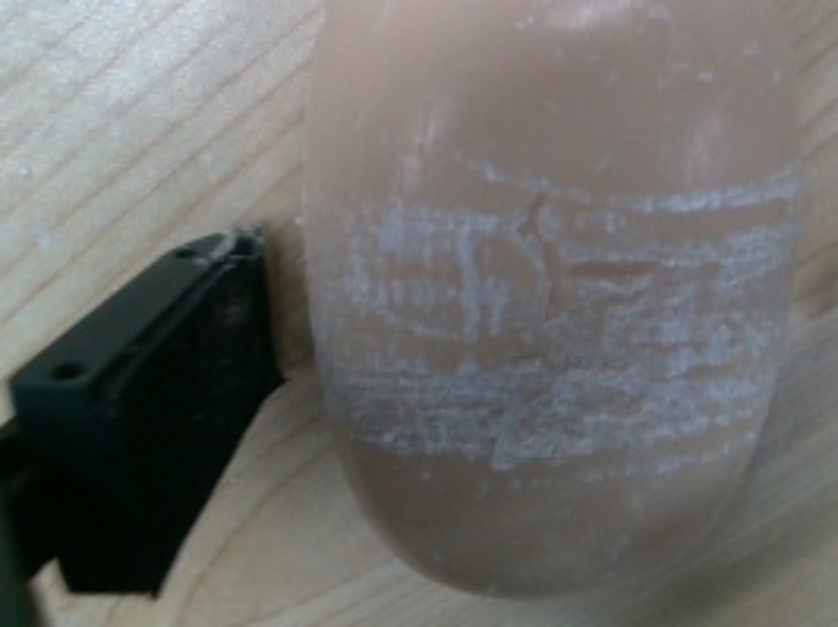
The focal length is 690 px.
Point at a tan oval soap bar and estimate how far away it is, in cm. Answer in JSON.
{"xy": [549, 231], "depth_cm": 6.3}
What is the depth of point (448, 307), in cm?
6.5
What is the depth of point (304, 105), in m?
0.09
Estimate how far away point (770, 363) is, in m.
0.07
